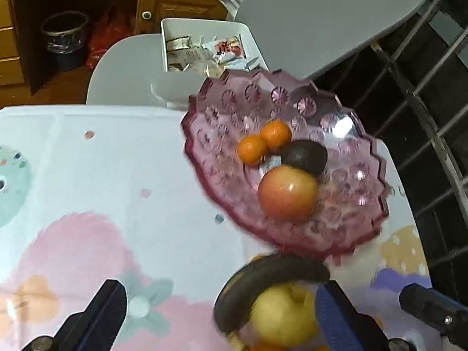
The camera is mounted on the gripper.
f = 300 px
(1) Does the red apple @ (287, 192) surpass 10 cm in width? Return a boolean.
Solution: false
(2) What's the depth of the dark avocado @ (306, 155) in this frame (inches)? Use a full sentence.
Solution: The distance between the lens and the dark avocado @ (306, 155) is 13.8 in.
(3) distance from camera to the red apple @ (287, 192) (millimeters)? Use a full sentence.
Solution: In this image, the depth of the red apple @ (287, 192) is roughly 310 mm.
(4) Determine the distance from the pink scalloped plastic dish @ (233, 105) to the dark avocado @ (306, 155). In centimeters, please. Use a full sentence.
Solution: The distance separating the pink scalloped plastic dish @ (233, 105) and the dark avocado @ (306, 155) is roughly 11.9 cm.
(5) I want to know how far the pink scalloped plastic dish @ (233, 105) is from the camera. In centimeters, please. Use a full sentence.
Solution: From the viewpoint of this photo, the pink scalloped plastic dish @ (233, 105) is 38.5 cm away.
